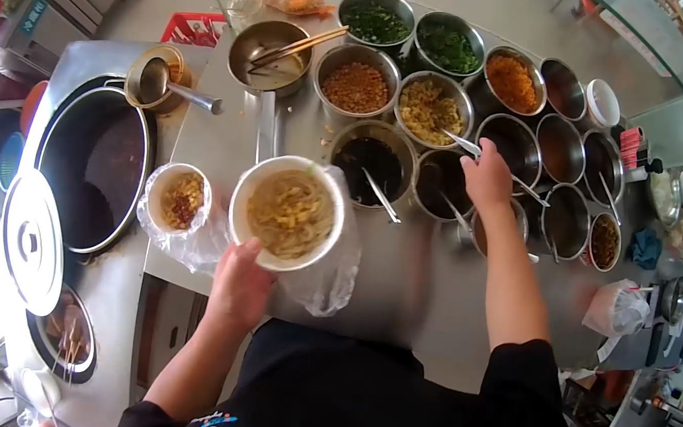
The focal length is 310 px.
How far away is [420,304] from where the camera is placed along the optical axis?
756mm

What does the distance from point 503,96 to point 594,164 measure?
0.995 feet

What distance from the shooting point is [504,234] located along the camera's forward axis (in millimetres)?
389

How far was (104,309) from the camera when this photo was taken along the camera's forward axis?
1.817ft

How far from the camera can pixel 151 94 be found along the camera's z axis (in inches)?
23.08

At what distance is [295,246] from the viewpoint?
0.378 meters

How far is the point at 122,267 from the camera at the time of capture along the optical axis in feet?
1.875

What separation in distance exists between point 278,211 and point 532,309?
35.2 centimetres

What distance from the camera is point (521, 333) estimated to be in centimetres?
33.1

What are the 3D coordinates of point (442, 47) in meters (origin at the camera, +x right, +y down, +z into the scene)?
(0.215, -0.349, 0.564)

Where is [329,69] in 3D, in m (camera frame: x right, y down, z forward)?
(-0.021, -0.286, 0.572)

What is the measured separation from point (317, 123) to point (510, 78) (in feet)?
1.468

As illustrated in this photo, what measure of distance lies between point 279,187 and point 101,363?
0.707m

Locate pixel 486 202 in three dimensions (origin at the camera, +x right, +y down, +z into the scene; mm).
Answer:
(210, -16, 418)

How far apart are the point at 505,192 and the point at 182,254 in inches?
20.87

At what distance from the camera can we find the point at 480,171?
1.435 ft

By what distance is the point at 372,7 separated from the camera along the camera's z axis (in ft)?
1.832

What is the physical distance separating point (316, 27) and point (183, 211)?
1.659 feet
